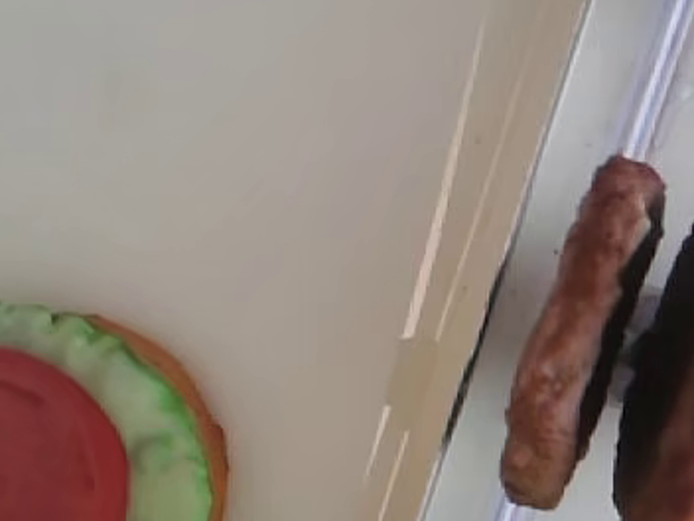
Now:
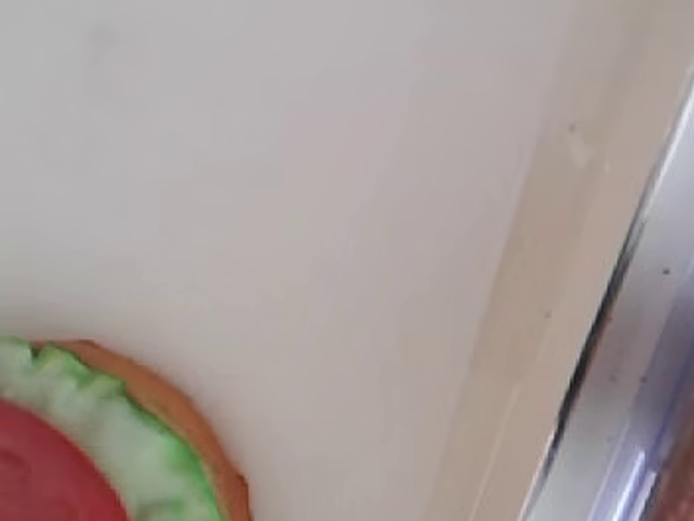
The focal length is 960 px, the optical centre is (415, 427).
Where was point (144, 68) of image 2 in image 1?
[147, 100]
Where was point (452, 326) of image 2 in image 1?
[389, 298]
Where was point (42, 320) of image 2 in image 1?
[58, 298]
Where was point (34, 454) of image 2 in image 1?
[51, 395]
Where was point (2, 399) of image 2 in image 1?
[27, 353]
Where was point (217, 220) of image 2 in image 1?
[202, 216]
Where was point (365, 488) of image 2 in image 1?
[321, 435]
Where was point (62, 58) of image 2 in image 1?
[83, 94]
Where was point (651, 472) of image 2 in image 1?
hidden
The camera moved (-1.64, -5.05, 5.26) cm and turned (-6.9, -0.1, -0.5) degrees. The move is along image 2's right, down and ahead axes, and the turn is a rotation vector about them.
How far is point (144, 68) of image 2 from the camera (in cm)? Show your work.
Same point in image 1: (147, 100)
Lens distortion: small
Corrected for the turn = (147, 100) rotated by (6.9, 0.1, 0.5) degrees = (139, -38)
Disparity in y = -38 - 68 = -106 px
Pixels from centre = -38 - 427 = -465 px
Depth = (focal length * move down - pixels from centre * move ahead) / disparity = (960 * (-5.05) - (-465) * 5.26) / (-106) = (-4848 - (-2445.9)) / (-106) = -2402.1 / (-106) = 22.7 cm
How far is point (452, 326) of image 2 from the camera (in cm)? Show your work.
Same point in image 1: (389, 298)
Lens distortion: small
Corrected for the turn = (389, 298) rotated by (6.9, 0.1, 0.5) degrees = (392, 178)
Disparity in y = 178 - 326 = -148 px
Pixels from centre = 178 - 427 = -249 px
Depth = (focal length * move down - pixels from centre * move ahead) / disparity = (960 * (-5.05) - (-249) * 5.26) / (-148) = (-4848 - (-1309.74)) / (-148) = -3538.26 / (-148) = 23.9 cm
